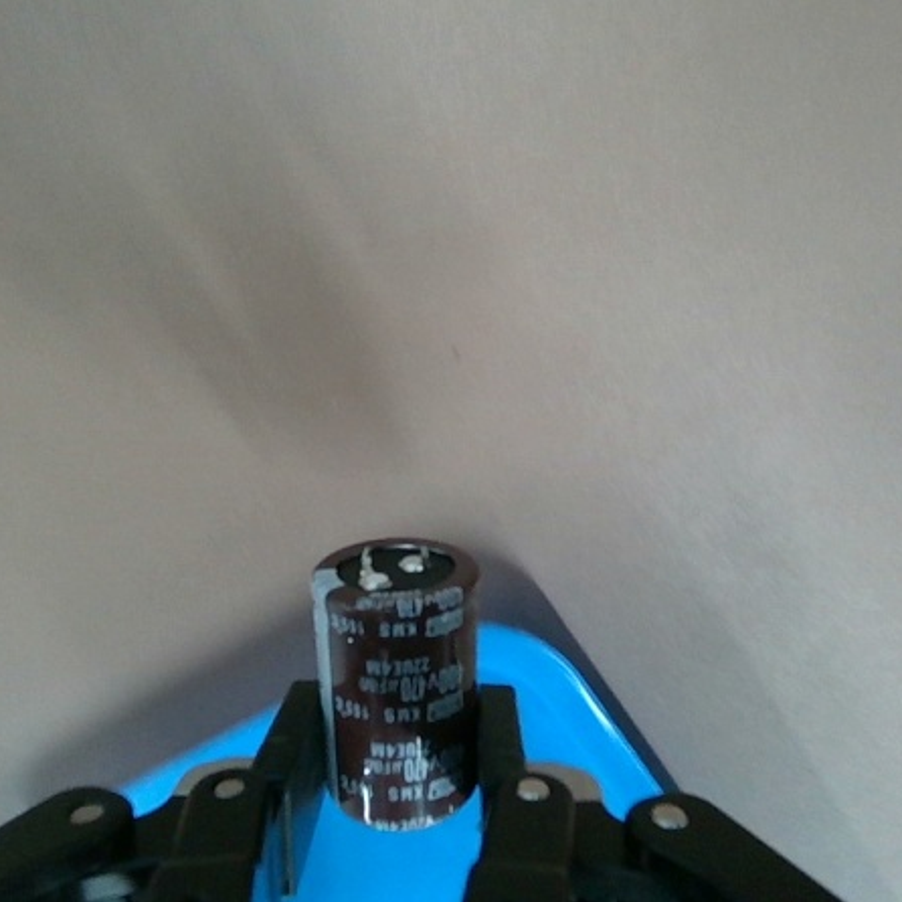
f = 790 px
length estimate for the electrolytic capacitor: 5.2 centimeters
grip width for the electrolytic capacitor: 2.8 centimeters
